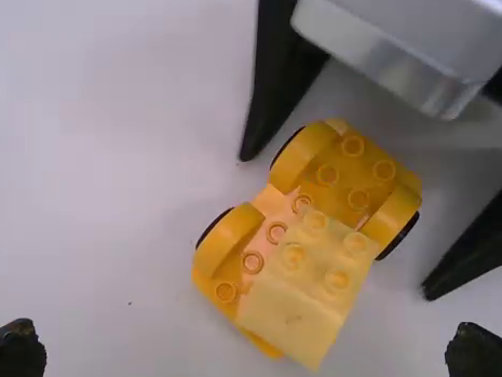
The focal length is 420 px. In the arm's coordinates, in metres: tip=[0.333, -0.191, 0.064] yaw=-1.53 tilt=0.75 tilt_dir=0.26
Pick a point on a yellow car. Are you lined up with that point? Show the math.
Yellow car: at (302, 237)
Going straight down, the gripper lands at: (276, 331)
Offset right in the image ≈ 0.011 m
Offset up in the image ≈ 0.034 m
Image right, in the arm's axes = (cos(yaw), sin(yaw)) = (cos(-1.53), sin(-1.53)) = (0.041, -0.999)
Image up, in the arm's axes = (-sin(yaw), cos(yaw)) = (0.999, 0.041)
Move = offset right · image right + offset up · image up = 0.011 · (0.041, -0.999) + 0.034 · (0.999, 0.041) = (0.034, -0.010) m
Target = tip + move = (0.333, -0.191) + (0.034, -0.010) = (0.367, -0.201) m
Length of the move = √(0.034² + (-0.010)²) = 0.035 m
Lined up (within 0.02 m)? 0.035 ≥ 0.02, so no
